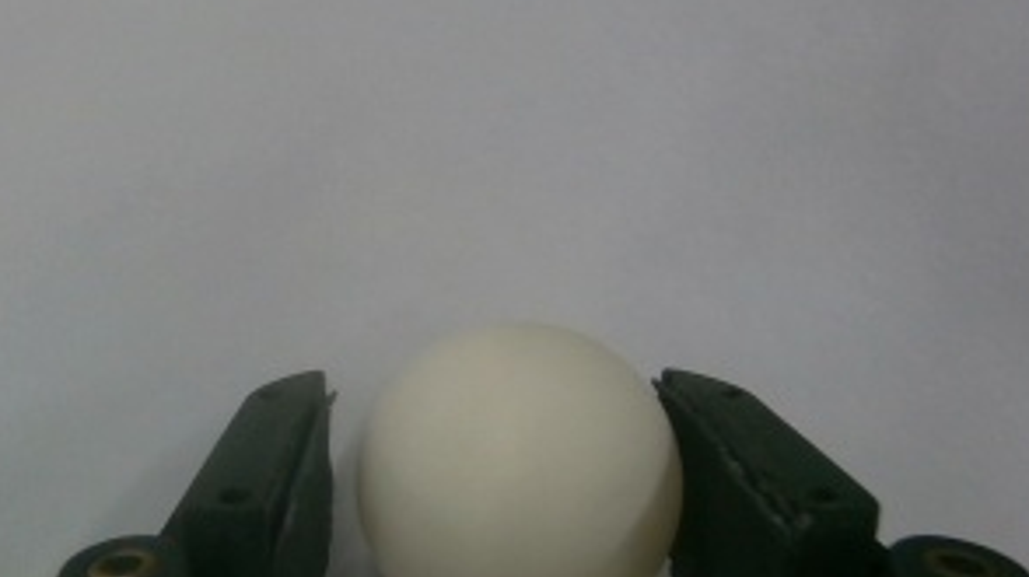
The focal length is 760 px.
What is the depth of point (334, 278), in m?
0.139
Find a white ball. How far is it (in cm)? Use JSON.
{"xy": [523, 480], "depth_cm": 7.2}
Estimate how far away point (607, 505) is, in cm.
7.4
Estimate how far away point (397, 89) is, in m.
0.168
